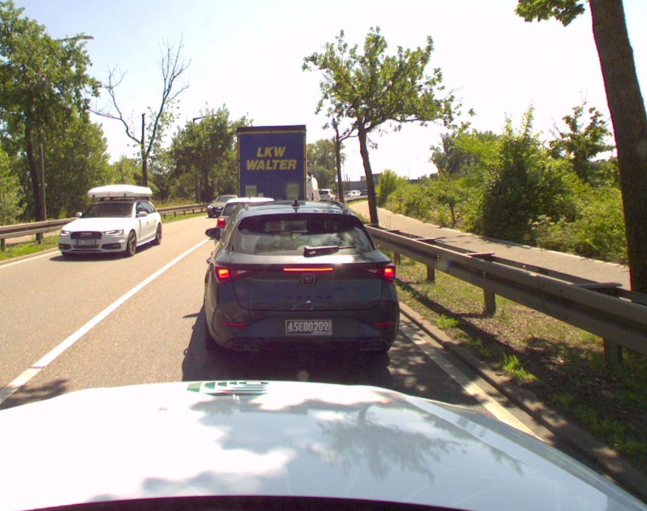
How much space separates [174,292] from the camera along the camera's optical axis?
7.66 m

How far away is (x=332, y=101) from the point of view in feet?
53.3

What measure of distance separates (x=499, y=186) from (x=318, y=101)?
5.28 meters

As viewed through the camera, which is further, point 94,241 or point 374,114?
point 374,114

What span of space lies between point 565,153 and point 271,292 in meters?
19.4

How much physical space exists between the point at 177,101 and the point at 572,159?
61.9 feet

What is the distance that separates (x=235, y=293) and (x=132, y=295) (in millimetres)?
4080

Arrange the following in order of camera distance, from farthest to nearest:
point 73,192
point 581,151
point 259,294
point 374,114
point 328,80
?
1. point 73,192
2. point 581,151
3. point 374,114
4. point 328,80
5. point 259,294

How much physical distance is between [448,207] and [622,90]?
1404cm

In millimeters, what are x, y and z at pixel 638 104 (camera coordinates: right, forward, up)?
(2584, 4793, 1297)

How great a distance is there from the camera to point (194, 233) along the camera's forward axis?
19.3 m

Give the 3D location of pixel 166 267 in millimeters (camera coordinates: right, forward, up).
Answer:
(-3331, 10189, -288)

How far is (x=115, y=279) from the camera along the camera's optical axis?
865cm

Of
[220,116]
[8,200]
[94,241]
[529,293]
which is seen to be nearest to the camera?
[529,293]

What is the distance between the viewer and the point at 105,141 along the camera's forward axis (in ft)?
98.4

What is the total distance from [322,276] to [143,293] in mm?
4330

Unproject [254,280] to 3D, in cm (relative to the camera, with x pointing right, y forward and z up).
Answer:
(-59, 415, -21)

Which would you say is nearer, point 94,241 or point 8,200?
point 94,241

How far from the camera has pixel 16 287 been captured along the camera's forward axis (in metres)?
7.72

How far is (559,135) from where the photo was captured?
20.5 meters

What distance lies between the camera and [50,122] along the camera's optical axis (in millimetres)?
15025

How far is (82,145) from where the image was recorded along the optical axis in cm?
2725

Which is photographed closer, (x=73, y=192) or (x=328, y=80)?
(x=328, y=80)
